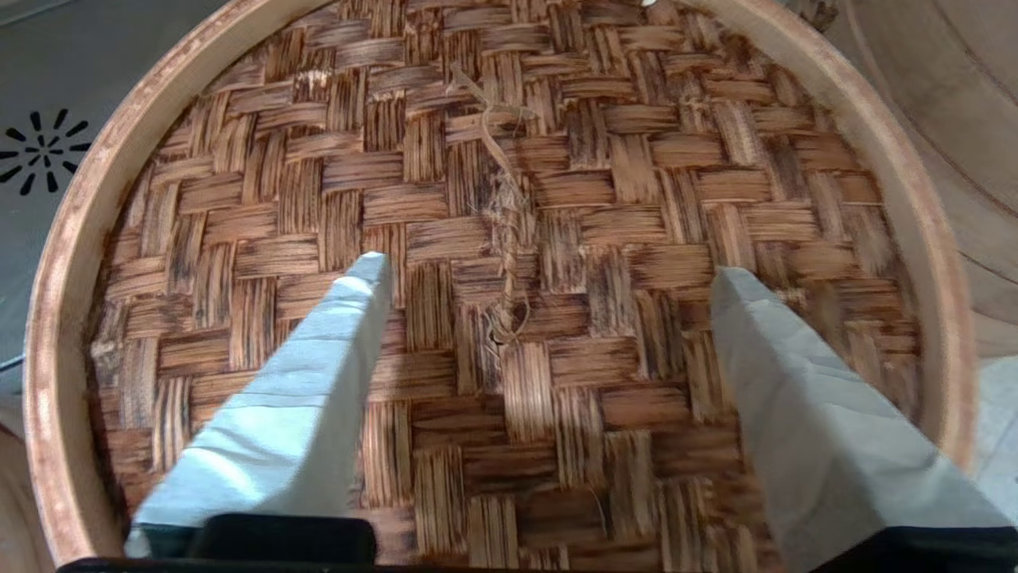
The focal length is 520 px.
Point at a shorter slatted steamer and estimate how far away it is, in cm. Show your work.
Position in the image: (666, 144)
Edge pixels: (36, 285), (964, 285)
Apparent size = 964 - 36 = 928 px
Physical size ≈ 27.4 cm
Distance from the camera = focal length * physical size / apparent size = 520 * 27.4 / 928 = 15.4 cm
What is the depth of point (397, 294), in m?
0.149
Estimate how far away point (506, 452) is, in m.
0.137
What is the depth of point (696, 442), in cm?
13.8
